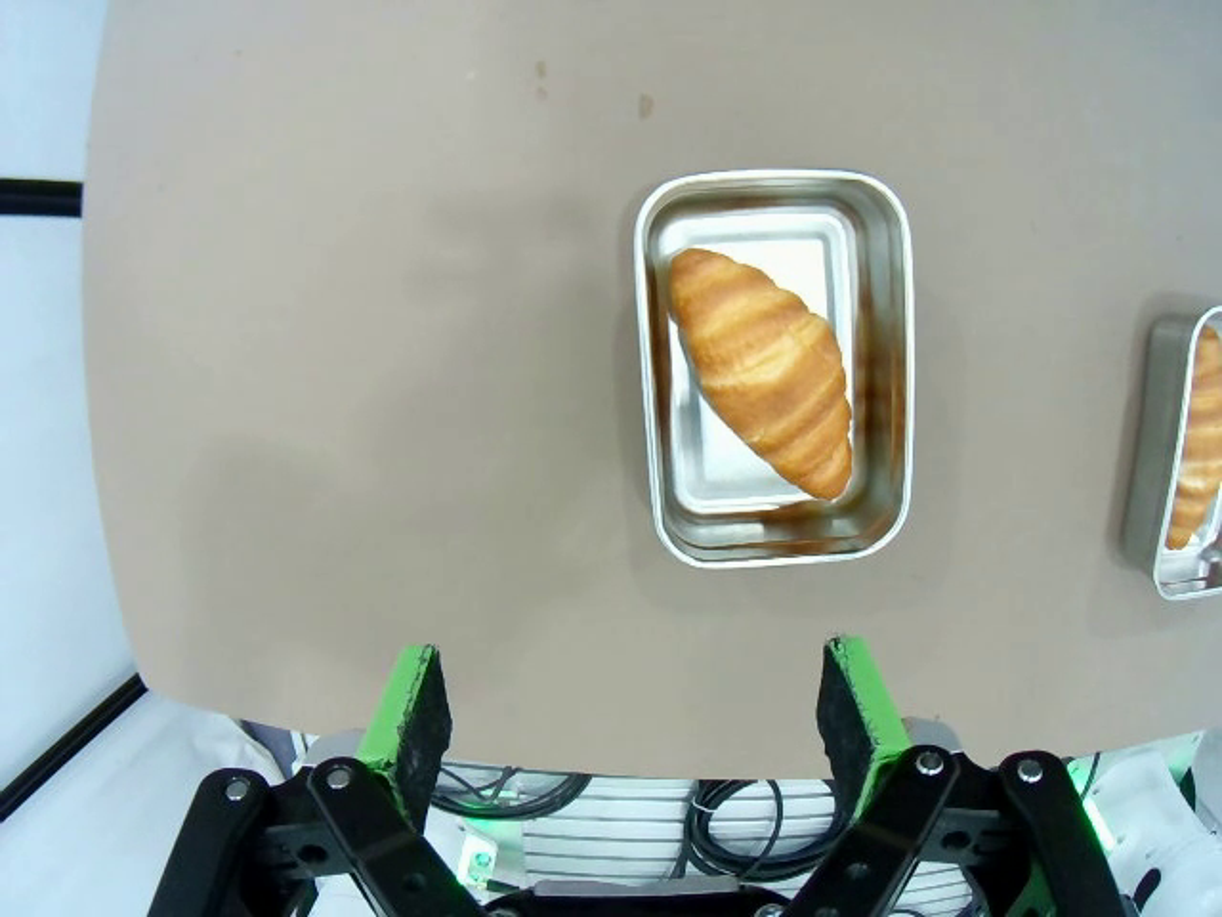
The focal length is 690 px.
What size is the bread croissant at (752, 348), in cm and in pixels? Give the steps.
Actual size ≈ 12.7 cm
Edge pixels: (670, 266), (851, 447)
Size in pixels = √((851 − 670)² + (447 − 266)²) = 256 px
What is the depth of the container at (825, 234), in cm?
34.5
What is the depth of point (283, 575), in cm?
40.7
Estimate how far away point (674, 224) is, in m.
0.338
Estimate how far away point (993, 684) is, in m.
0.407
